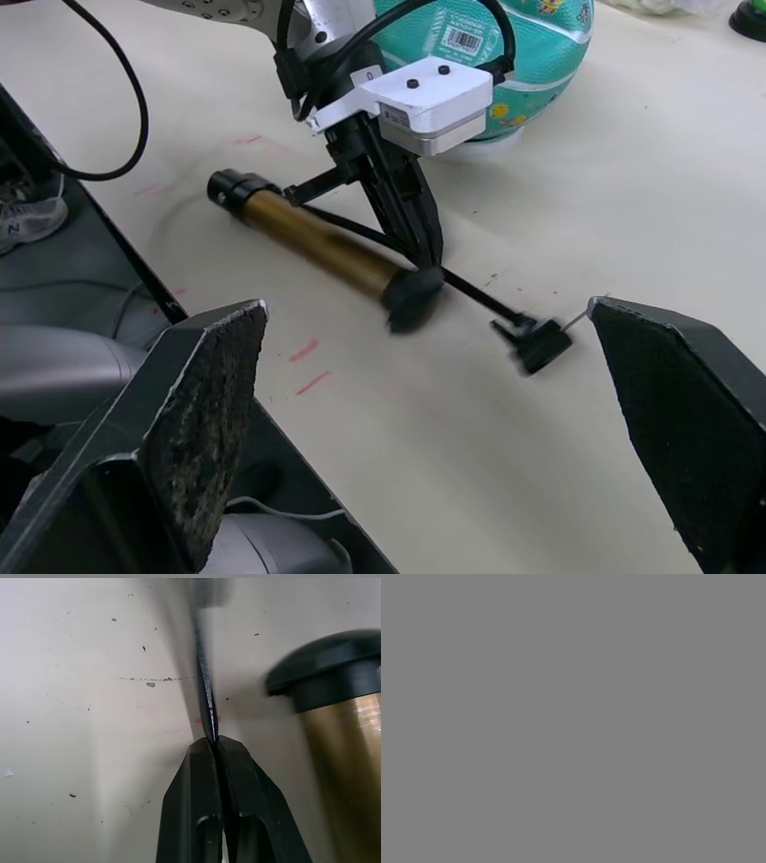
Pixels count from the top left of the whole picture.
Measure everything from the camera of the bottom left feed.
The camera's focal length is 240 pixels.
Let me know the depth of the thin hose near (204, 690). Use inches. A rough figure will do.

approximately 4 inches

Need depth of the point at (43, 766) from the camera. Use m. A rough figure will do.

approximately 0.10 meters

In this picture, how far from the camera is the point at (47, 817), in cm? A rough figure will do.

approximately 10 centimeters

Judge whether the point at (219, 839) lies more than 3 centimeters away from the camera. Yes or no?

yes

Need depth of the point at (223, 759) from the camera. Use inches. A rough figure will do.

approximately 3 inches

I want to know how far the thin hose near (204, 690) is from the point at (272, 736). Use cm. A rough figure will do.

approximately 3 centimeters

